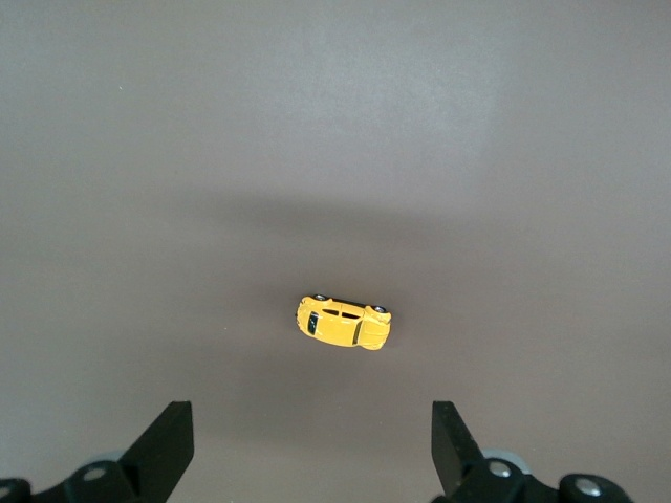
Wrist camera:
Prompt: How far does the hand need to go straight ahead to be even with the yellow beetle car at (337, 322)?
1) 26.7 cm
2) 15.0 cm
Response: 1)

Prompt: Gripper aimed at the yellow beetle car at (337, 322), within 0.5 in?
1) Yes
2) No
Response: 2)

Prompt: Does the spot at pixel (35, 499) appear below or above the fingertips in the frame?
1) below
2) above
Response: 1)

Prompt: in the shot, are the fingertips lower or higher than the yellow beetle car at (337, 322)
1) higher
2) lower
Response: 2)

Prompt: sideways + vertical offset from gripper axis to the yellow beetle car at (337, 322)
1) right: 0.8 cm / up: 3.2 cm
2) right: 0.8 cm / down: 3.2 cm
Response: 2)

